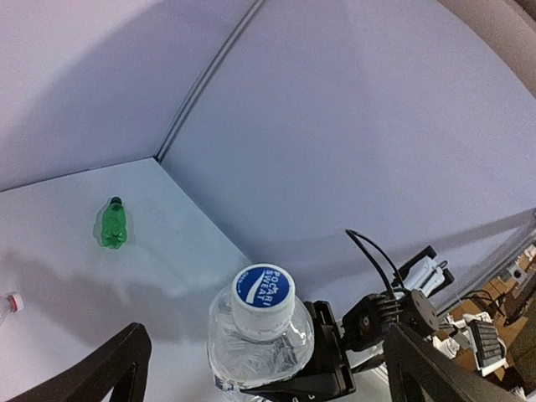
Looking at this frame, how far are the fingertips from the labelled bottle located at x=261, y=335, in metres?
About 0.046 m.

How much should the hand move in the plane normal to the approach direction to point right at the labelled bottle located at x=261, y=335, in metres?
Left by 0.003 m and down by 0.034 m.

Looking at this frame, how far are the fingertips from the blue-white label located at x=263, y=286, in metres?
About 0.037 m.

